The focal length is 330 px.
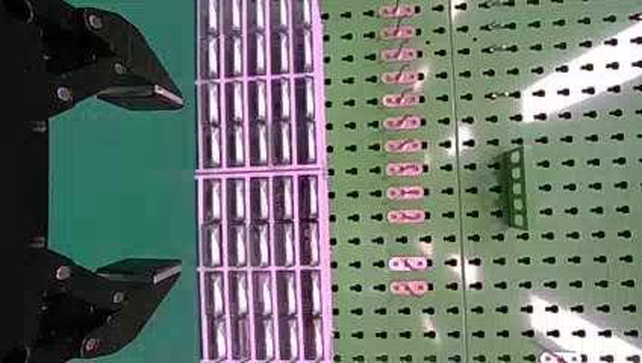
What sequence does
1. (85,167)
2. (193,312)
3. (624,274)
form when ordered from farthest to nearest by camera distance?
1. (624,274)
2. (193,312)
3. (85,167)

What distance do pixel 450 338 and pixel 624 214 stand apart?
0.434 m

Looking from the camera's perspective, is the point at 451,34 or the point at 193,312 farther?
the point at 451,34

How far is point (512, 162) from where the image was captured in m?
0.641

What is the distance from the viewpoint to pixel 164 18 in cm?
49.0

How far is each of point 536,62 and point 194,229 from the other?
759 millimetres

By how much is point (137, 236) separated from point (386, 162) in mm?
483

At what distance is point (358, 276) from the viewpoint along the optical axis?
0.694 meters

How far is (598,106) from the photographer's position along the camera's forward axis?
0.668 metres

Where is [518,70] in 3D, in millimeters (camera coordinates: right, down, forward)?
(414, -242, 684)

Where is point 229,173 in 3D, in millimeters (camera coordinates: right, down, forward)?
(-162, -20, 568)

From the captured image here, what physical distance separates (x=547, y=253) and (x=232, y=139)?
66.3 cm

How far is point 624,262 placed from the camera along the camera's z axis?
0.652 meters

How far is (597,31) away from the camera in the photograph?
673 mm

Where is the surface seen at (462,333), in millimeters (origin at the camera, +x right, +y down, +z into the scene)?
(290, 309, 672)

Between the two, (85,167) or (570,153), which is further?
(570,153)

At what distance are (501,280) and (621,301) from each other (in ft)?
0.765

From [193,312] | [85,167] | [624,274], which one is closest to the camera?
[85,167]

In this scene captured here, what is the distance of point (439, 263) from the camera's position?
0.681 metres

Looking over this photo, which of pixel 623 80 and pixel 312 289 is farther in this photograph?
pixel 623 80

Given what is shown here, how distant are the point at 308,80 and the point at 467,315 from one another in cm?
56.6

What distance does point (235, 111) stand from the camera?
571mm

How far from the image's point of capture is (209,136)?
57.2cm
